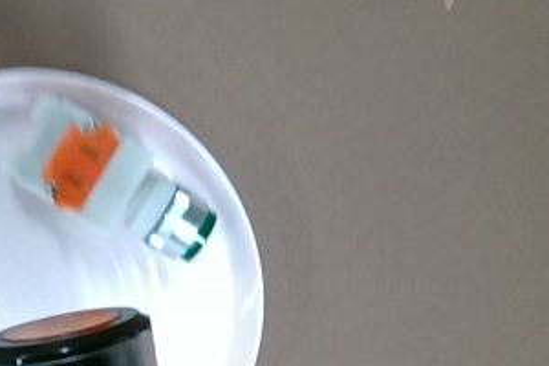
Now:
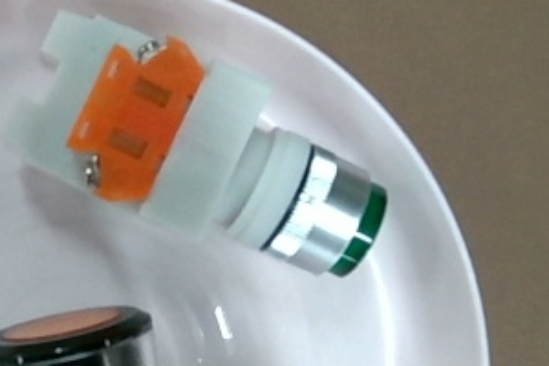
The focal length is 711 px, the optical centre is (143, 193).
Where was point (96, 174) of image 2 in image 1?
[54, 193]
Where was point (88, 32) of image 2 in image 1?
[57, 111]
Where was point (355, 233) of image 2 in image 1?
[196, 237]
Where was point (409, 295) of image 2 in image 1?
[229, 274]
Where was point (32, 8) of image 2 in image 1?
[26, 89]
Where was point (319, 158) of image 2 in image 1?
[180, 193]
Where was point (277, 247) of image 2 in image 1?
[152, 243]
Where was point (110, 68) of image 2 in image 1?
[67, 136]
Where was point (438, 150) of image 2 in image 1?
[260, 190]
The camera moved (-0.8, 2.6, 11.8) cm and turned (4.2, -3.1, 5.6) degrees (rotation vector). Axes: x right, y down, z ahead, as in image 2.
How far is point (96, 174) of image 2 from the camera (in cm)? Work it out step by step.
In image 1: (54, 193)
Lens distortion: small
With the camera's turn undone = (54, 193) rotated by (-4.2, 3.1, -5.6) degrees = (96, 252)
Disparity in y = 252 - 174 = 78 px
Pixels from centre = 252 - 193 = 59 px
Depth = (focal length * move down - pixels from centre * move ahead) / disparity = (711 * 2.6 - 59 * 11.8) / 78 = (1848.6 - 696.2) / 78 = 1152.4 / 78 = 14.8 cm
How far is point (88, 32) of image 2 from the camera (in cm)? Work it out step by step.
In image 1: (57, 111)
Lens distortion: small
With the camera's turn undone = (57, 111) rotated by (-4.2, 3.1, -5.6) degrees = (91, 170)
Disparity in y = 170 - 32 = 138 px
Pixels from centre = 170 - 193 = -23 px
Depth = (focal length * move down - pixels from centre * move ahead) / disparity = (711 * 2.6 - (-23) * 11.8) / 138 = (1848.6 - (-271.4)) / 138 = 2120 / 138 = 15.4 cm
